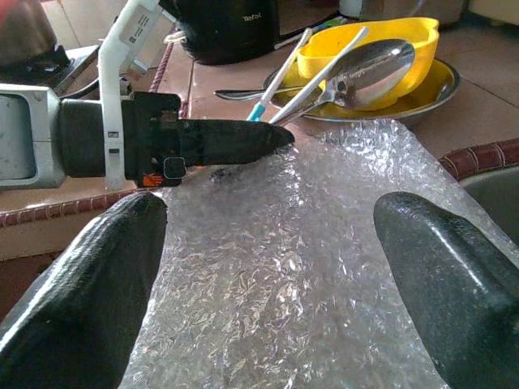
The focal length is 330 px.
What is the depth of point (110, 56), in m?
0.181
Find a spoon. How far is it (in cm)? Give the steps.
Pixel: (366, 73)
Endpoints: (329, 70), (361, 106)
Span in the image = sqrt((361 - 329)^2 + (106 - 70)^2) = 48 px
Real span ≈ 3.5 cm
Distance from the camera = focal length * real span / span in the image = 330 * 3.5 / 48 = 24.1 cm
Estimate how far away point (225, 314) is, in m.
0.129
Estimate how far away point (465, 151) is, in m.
0.233
